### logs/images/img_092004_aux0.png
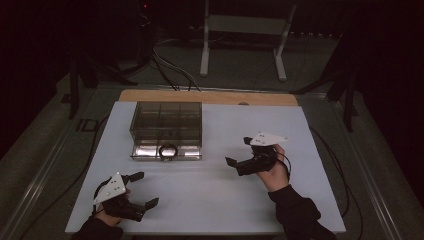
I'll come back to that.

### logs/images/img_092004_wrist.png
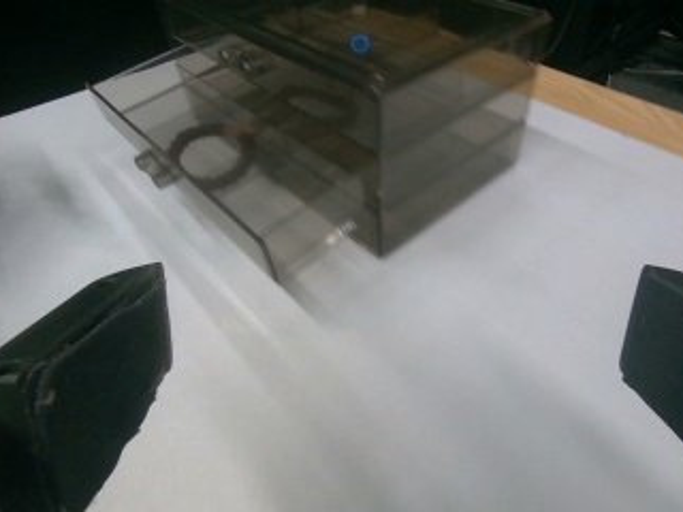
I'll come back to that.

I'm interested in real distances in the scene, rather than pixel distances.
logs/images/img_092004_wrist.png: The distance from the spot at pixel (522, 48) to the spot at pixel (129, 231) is 10.4 inches.
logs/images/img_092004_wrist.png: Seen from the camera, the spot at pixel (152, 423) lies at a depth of 8.4 inches.
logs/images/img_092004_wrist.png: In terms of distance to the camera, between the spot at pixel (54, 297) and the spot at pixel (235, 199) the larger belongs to the spot at pixel (235, 199).
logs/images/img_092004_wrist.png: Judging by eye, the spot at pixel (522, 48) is 10.0 inches from the camera.
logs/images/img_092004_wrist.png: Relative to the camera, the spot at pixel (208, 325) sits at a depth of 9.8 inches.
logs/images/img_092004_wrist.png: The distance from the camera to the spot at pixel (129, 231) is 12.1 inches.
